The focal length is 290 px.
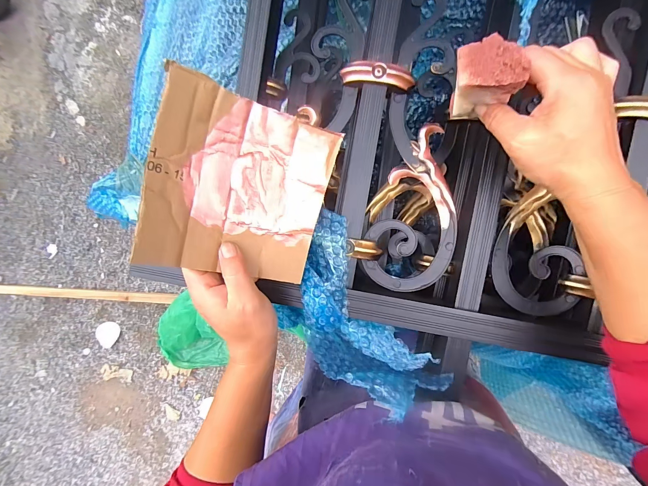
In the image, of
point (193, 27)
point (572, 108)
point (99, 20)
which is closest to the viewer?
point (572, 108)

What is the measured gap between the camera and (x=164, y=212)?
237mm

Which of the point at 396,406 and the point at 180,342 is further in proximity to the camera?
the point at 180,342

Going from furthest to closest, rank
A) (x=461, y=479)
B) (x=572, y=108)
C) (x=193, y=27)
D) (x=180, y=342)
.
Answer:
(x=180, y=342) > (x=193, y=27) > (x=572, y=108) > (x=461, y=479)

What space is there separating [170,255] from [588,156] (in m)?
0.329

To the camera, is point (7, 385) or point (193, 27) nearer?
point (193, 27)

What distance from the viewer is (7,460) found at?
4.146ft

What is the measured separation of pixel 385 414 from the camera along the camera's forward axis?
0.919 ft

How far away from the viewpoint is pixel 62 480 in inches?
50.81

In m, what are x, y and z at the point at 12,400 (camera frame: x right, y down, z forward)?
(-1.365, 0.689, 1.287)

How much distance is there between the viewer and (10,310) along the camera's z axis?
1245 millimetres

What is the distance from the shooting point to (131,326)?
4.152 feet

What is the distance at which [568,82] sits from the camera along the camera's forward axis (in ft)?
0.695

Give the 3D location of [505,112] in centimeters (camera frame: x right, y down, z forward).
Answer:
(15.4, -11.0, 24.9)

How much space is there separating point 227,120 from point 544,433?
30.74 inches

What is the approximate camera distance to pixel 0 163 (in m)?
1.484

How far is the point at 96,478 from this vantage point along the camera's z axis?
4.188 feet

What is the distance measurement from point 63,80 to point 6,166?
541 millimetres

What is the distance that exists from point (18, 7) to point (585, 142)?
2.448 m

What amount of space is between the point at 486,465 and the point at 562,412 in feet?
1.787

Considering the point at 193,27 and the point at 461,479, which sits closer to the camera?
the point at 461,479

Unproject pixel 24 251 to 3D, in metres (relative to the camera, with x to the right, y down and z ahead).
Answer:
(-1.471, 0.041, 1.442)

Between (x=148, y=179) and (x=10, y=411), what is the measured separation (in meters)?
1.824
